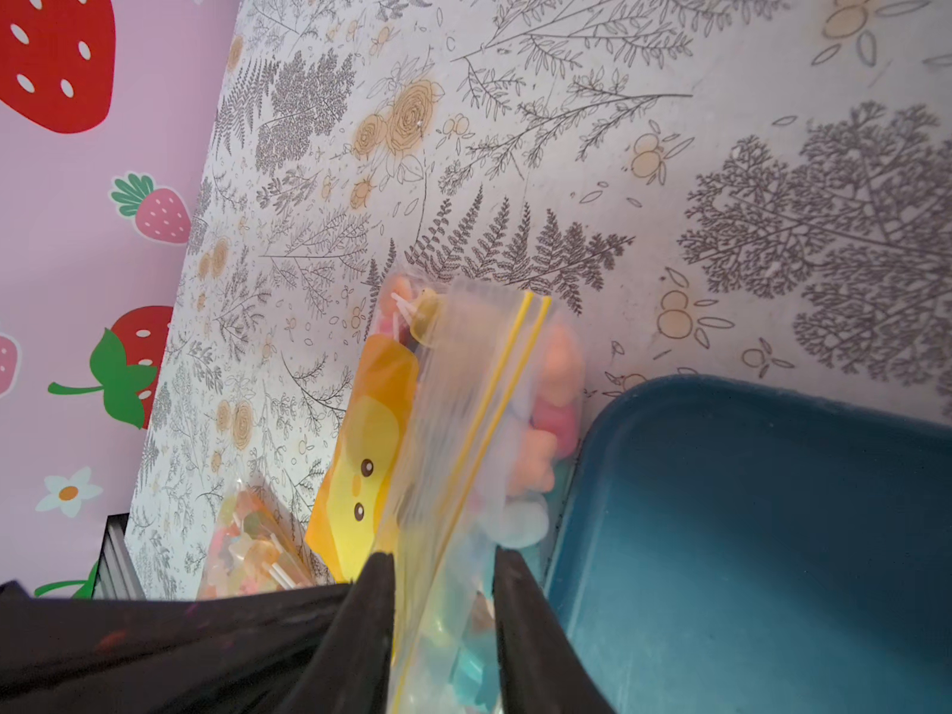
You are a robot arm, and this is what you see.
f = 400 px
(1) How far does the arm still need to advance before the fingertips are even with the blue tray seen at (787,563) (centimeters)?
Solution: roughly 1.4 centimeters
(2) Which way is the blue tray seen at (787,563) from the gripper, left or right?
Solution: right
